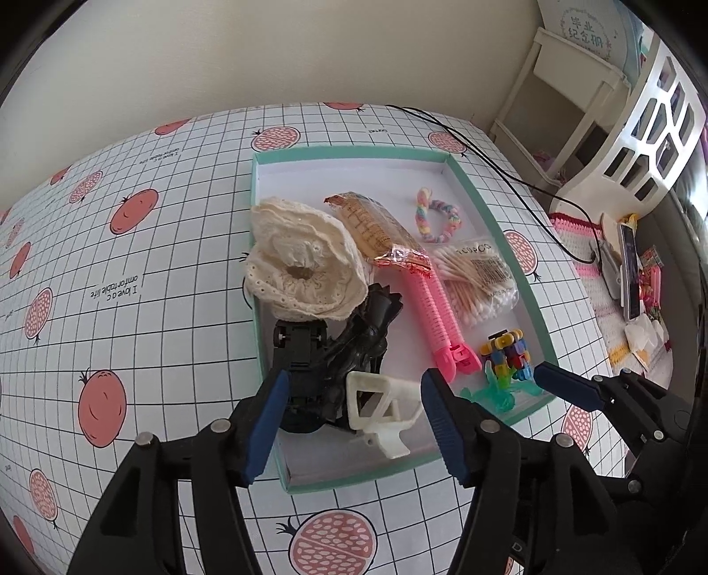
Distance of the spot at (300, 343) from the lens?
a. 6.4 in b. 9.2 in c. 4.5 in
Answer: a. 6.4 in
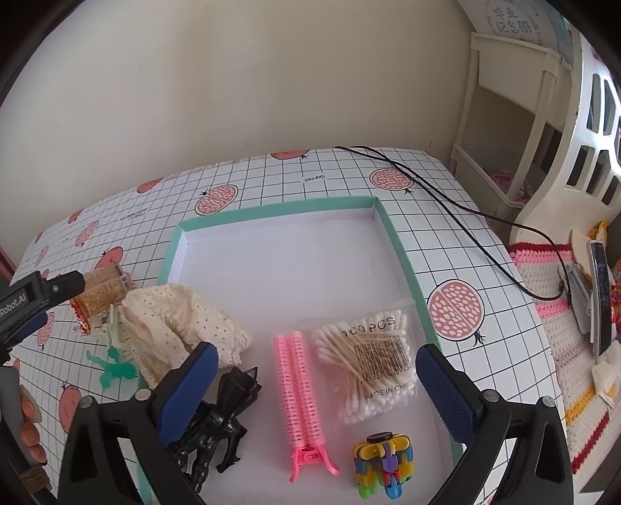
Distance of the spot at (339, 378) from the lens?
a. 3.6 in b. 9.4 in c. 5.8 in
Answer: c. 5.8 in
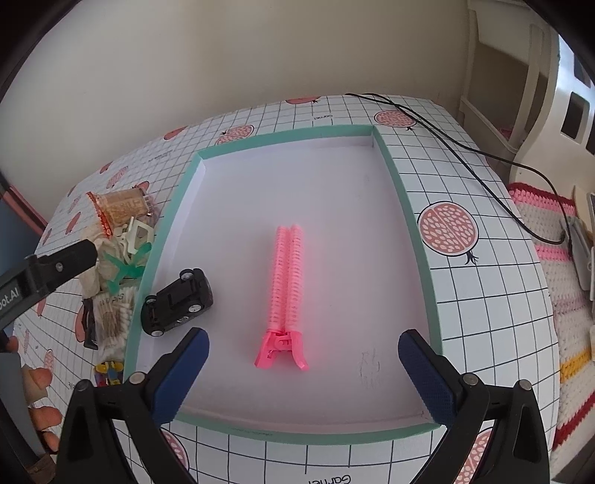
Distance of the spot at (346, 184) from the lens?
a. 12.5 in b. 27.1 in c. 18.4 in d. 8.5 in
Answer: d. 8.5 in
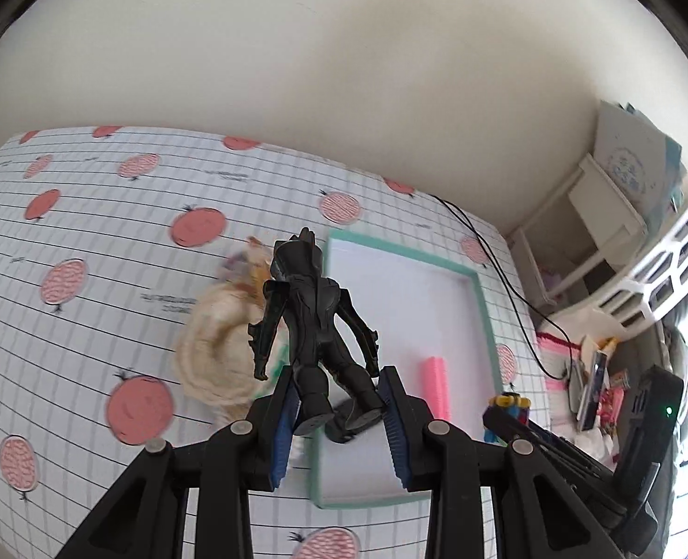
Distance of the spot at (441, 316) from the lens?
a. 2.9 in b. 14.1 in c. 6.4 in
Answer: b. 14.1 in
